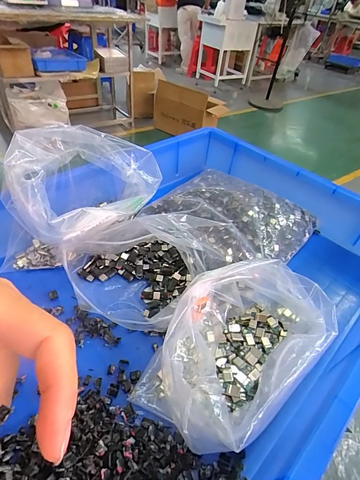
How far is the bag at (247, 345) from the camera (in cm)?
24.7
